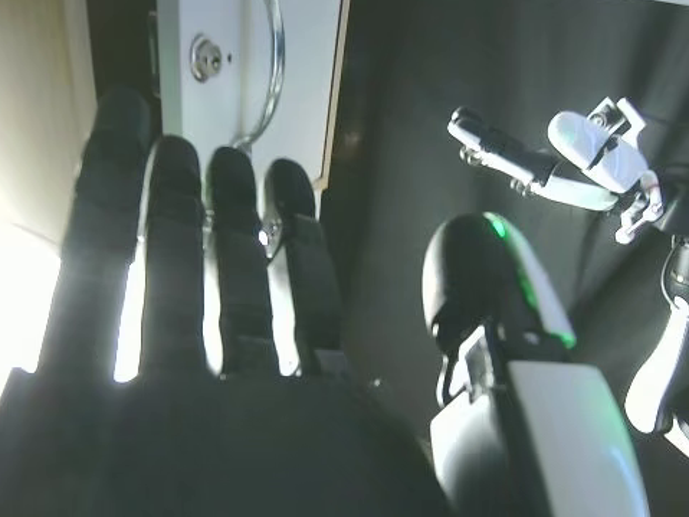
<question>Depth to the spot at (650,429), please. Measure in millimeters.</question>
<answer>about 627mm</answer>
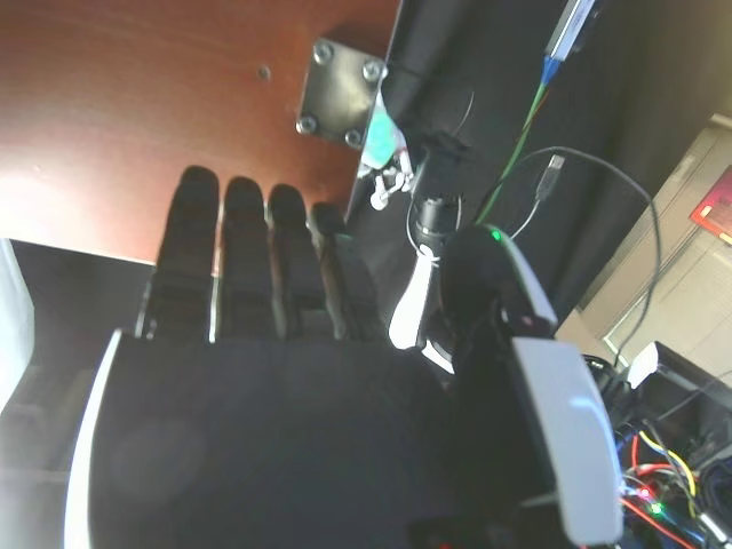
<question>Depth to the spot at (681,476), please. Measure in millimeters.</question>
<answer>about 316mm</answer>
